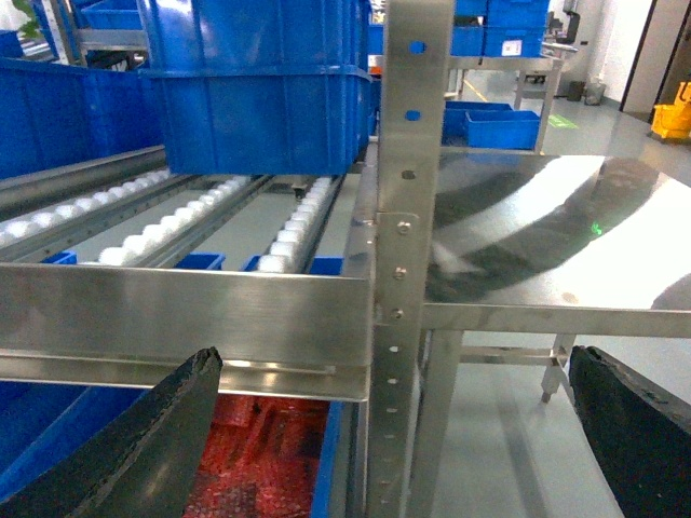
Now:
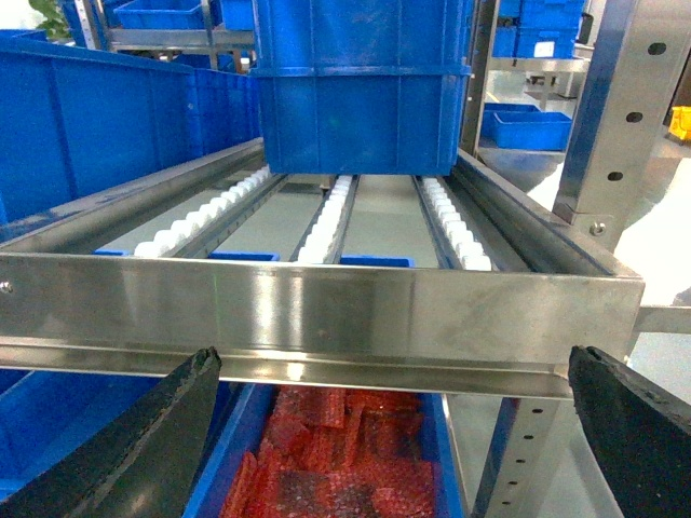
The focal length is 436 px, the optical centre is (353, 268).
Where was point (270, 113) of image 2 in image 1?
[163, 114]
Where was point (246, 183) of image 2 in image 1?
[132, 184]
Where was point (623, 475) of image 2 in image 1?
on the gripper
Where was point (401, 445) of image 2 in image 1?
[304, 444]
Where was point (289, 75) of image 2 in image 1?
[179, 75]
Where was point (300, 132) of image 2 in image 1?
[194, 133]
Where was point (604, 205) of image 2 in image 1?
[405, 204]
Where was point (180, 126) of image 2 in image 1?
[77, 128]
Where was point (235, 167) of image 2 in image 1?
[143, 168]
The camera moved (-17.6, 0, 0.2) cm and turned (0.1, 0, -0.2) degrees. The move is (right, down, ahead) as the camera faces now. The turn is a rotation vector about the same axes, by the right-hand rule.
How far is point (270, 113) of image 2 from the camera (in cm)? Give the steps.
Match in image 1: (163, 114)
Lens distortion: small
Without the rotation = (163, 114) rotated by (-0.1, 0, 0.2) degrees = (164, 114)
Shift in x = 164 - 270 = -106 px
Pixels from centre = 164 - 353 = -189 px
Depth = (focal length · move right - pixels from centre · move ahead) / shift = (436 · (-17.6) - (-189) · 0.2) / (-106) = (-7673.6 - (-37.8)) / (-106) = -7635.8 / (-106) = 72.0 cm
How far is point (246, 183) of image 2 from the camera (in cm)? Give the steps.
Match in image 1: (132, 184)
Lens distortion: small
Without the rotation = (132, 184) rotated by (-0.1, 0, 0.2) degrees = (132, 184)
Shift in x = 132 - 246 = -114 px
Pixels from centre = 132 - 353 = -221 px
Depth = (focal length · move right - pixels from centre · move ahead) / shift = (436 · (-17.6) - (-221) · 0.2) / (-114) = (-7673.6 - (-44.2)) / (-114) = -7629.4 / (-114) = 66.9 cm
